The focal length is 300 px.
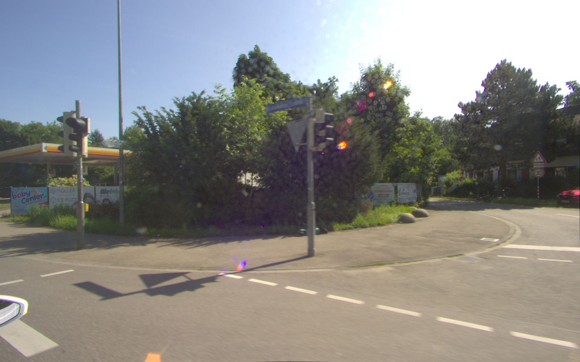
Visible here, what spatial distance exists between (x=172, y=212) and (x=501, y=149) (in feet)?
79.4

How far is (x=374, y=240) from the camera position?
27.8 feet

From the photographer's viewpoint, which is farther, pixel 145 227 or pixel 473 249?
pixel 145 227

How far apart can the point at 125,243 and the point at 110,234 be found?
83.1 inches

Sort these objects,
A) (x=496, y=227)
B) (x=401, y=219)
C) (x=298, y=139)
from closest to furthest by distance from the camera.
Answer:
(x=298, y=139) → (x=496, y=227) → (x=401, y=219)

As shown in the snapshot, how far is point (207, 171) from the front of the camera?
10.1m

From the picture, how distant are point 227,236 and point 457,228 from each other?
309 inches

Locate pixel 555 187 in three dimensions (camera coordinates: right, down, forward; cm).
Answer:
(2054, 4, 2298)

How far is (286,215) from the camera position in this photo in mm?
11058

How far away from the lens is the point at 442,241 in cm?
821

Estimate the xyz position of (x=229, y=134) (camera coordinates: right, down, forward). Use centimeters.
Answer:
(-216, -176, 1043)

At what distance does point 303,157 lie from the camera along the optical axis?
11365 millimetres

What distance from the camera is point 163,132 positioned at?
10935 millimetres

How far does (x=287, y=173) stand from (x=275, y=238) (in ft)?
10.5

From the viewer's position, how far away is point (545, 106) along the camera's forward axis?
73.5 feet

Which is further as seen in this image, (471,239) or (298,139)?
(471,239)

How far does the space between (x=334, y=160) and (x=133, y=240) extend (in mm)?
7282

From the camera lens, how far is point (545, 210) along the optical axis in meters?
16.3

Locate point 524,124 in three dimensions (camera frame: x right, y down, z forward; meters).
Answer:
(19.15, -4.90, 24.28)

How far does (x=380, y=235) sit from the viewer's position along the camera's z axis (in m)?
9.39

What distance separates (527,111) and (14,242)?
30.0 meters

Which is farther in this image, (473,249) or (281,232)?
(281,232)

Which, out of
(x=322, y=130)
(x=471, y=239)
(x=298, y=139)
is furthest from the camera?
(x=471, y=239)
